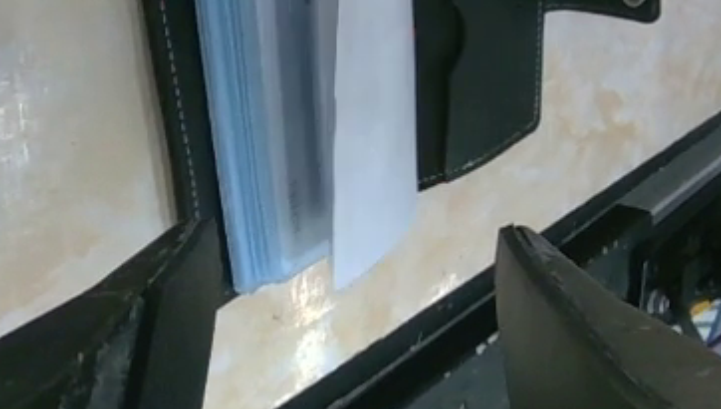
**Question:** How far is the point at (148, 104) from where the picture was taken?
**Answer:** 201 millimetres

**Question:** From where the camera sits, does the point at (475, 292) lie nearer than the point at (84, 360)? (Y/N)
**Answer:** N

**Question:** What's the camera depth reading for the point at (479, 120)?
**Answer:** 288 millimetres

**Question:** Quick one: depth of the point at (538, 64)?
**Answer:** 308 millimetres

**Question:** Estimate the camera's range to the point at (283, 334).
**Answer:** 264 millimetres

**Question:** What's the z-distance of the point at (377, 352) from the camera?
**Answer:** 309 millimetres

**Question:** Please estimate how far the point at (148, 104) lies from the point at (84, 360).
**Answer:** 123 millimetres

